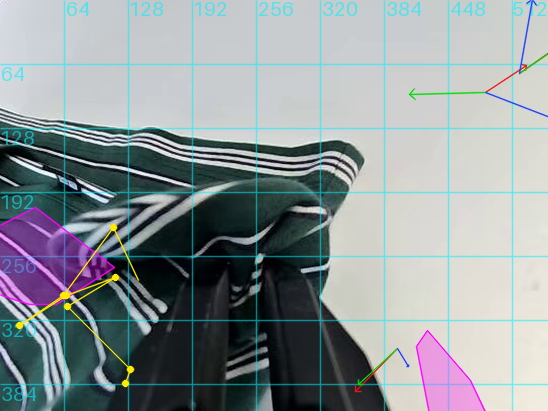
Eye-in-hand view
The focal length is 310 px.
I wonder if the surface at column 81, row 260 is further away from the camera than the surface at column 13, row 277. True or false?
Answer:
false
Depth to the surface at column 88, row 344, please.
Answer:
Somewhere near 0.132m.
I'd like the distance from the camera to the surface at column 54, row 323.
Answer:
0.144m from the camera.
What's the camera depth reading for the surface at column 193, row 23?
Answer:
It's about 0.269m away.
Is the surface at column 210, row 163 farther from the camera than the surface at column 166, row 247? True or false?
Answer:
true
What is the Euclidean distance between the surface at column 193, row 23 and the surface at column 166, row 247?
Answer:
Just about 0.249m.
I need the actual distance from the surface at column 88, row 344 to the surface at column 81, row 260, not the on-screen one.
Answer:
About 0.056m apart.
